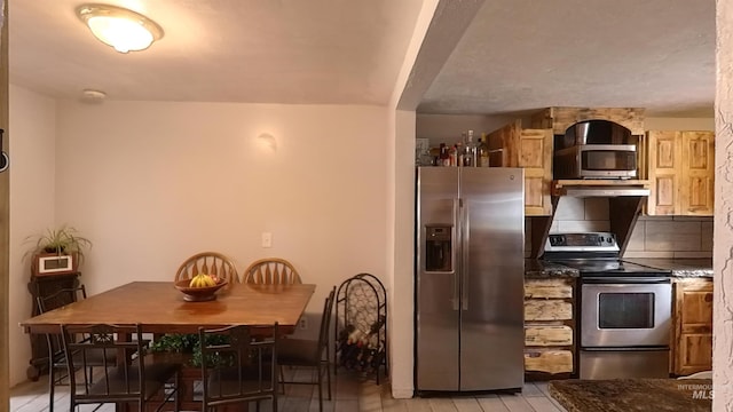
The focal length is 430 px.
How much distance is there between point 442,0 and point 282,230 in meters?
2.65

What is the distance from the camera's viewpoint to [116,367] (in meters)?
2.42

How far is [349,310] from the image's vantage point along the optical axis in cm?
370

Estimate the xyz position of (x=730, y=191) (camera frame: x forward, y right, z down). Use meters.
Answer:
(0.41, 0.35, -0.01)

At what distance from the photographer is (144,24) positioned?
6.57 ft

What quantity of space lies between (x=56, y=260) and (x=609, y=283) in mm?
4280

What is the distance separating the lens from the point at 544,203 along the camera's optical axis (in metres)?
3.50

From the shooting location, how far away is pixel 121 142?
367cm

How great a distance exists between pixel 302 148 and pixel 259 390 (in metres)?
2.12

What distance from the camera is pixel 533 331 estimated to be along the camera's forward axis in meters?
3.31

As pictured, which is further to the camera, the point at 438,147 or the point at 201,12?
the point at 438,147

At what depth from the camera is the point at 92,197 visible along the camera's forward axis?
144 inches

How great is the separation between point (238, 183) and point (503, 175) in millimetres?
2187

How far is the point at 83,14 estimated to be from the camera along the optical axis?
1.95 metres

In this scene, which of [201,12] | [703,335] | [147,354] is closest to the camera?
[201,12]

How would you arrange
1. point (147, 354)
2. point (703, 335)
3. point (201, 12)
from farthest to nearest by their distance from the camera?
point (703, 335), point (147, 354), point (201, 12)

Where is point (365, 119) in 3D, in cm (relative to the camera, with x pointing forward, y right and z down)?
(374, 0, -75)

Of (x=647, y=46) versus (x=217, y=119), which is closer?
(x=647, y=46)

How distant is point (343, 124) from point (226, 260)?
1.55m

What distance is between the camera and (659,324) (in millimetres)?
3324

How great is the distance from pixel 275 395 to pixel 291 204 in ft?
6.10

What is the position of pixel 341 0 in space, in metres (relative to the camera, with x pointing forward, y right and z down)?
(1.80, -0.10, -0.86)

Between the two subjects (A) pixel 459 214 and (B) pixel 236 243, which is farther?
(B) pixel 236 243
